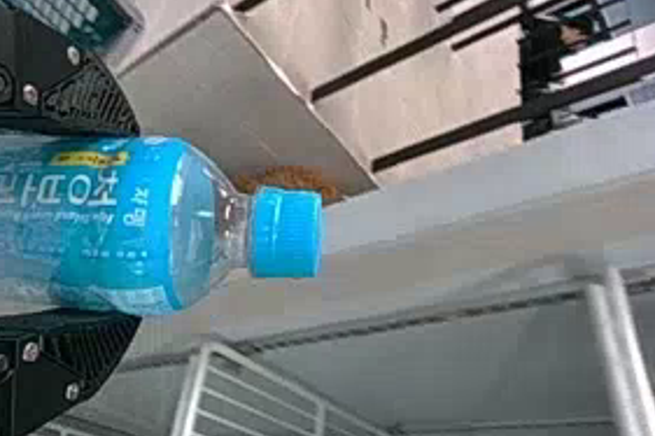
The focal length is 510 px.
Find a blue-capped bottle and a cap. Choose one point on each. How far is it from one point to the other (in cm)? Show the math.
Blue-capped bottle: pixel (106, 222), depth ≈ 15.8 cm
Cap: pixel (285, 255), depth ≈ 17.2 cm
Difference across the image ≈ 5.7 cm
Depth difference = 17.2 - 15.8 = 1.4 cm
Total distance = √(difference across the image² + depth difference²) = √(5.7² + 1.4²) = 5.9 cm
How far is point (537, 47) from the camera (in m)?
4.464
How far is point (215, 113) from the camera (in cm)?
122.4
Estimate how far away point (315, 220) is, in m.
0.174
